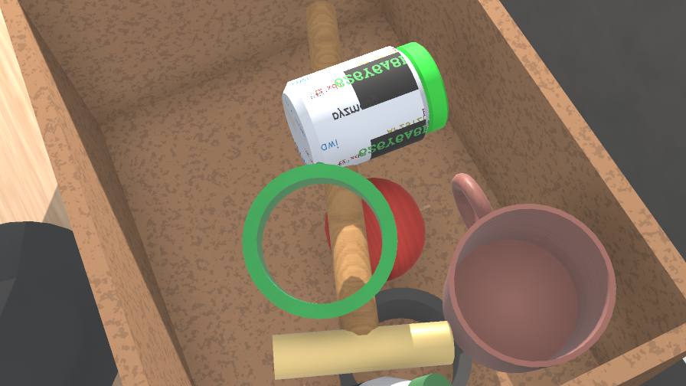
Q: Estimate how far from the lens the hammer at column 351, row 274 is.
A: About 47.7cm
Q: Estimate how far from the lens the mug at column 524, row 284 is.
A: About 48.8cm
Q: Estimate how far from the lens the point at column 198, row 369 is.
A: About 55.8cm
